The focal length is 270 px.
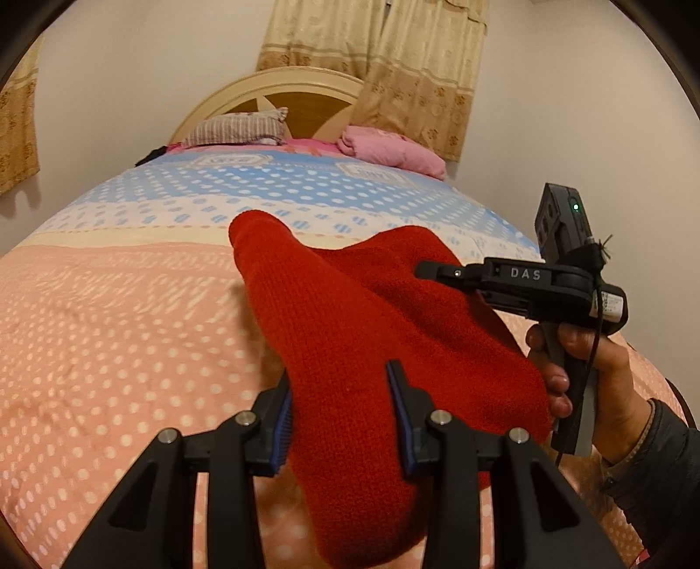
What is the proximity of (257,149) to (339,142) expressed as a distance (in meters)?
0.567

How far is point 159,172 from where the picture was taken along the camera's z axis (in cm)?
69.7

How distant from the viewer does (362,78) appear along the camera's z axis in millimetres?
1321

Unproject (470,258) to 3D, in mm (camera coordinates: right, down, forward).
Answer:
(259, -83, 495)

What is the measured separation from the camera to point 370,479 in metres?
0.075

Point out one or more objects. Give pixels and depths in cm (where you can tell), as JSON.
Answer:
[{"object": "bed", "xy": [110, 333]}, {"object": "rounded headboard", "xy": [280, 88], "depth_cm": 129.3}, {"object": "red knitted garment", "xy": [350, 333], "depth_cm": 11.9}, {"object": "striped pillow", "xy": [236, 127], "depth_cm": 120.5}, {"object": "folded pink blanket", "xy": [390, 149], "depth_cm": 120.4}]

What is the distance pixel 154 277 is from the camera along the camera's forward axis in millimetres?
279

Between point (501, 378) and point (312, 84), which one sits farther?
point (312, 84)

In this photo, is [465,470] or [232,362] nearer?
[465,470]

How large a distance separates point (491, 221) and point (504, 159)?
4.956ft

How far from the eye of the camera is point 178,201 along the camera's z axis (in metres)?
0.464

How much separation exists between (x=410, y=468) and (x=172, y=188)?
29.42 inches

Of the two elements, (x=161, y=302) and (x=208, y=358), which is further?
(x=161, y=302)

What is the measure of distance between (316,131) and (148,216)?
1.470m

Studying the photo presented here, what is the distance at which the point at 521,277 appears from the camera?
0.145 m

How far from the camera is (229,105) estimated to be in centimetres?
131.1

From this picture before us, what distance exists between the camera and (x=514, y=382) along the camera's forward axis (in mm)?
139

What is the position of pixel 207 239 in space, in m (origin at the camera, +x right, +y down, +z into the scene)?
(-0.204, -0.091, 0.362)
